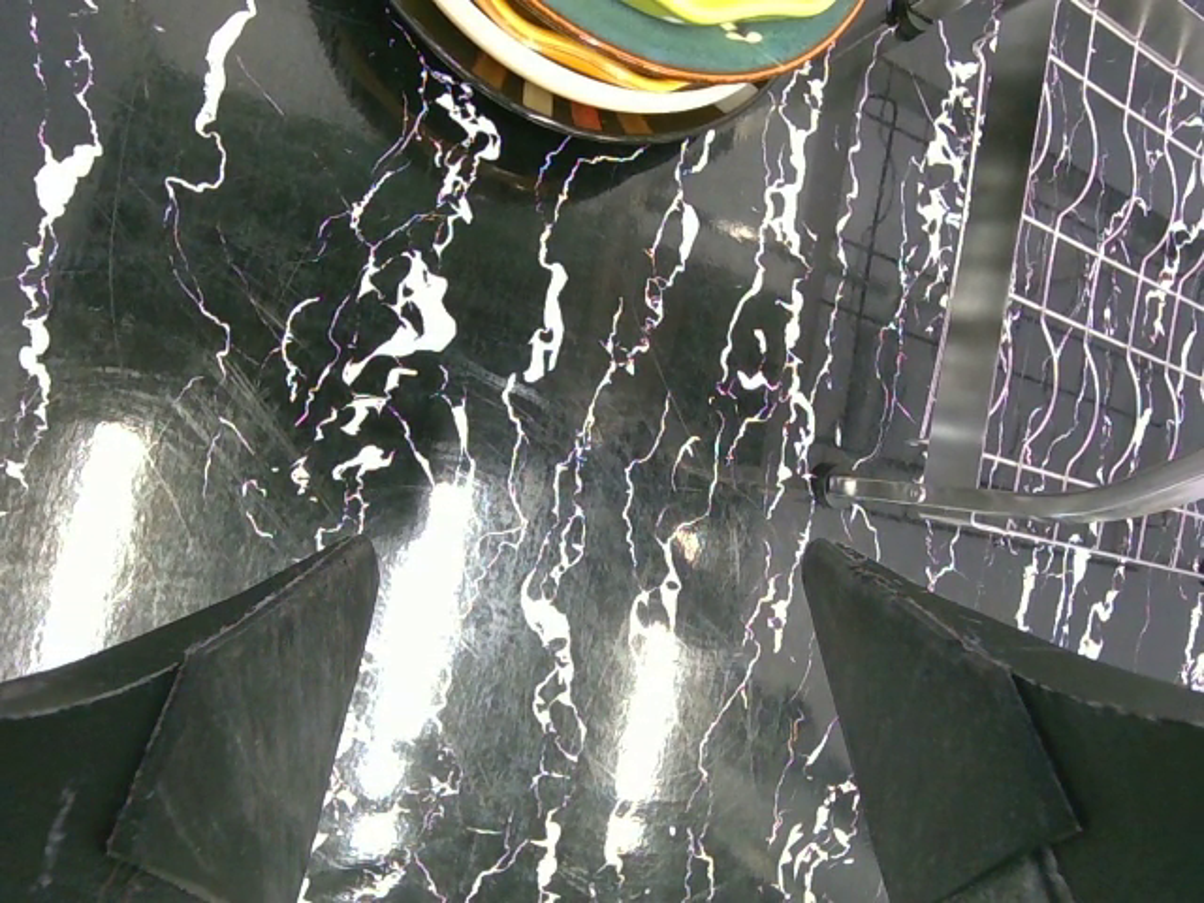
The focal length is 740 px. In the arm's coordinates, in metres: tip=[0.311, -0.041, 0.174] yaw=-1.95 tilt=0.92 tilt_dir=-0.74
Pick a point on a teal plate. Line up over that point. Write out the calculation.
Teal plate: pixel (745, 51)
Going straight down, the gripper lands at: (428, 495)
Gap right in the picture ≈ 0.091 m
Gap up in the picture ≈ 0.160 m
Picture right, in the arm's axes = (cos(yaw), sin(yaw)) = (cos(-1.95), sin(-1.95)) = (-0.370, -0.929)
Picture up, in the arm's axes = (-sin(yaw), cos(yaw)) = (0.929, -0.370)
Move = gap right × picture right + gap up × picture up = 0.091 × (-0.370, -0.929) + 0.160 × (0.929, -0.370) = (0.115, -0.144) m
Target = tip + move = (0.311, -0.041) + (0.115, -0.144) = (0.426, -0.185) m
Length of the move = √(0.115² + (-0.144)²) = 0.184 m
Lined up before moving (within 0.02 m)? 0.184 ≥ 0.02, so no
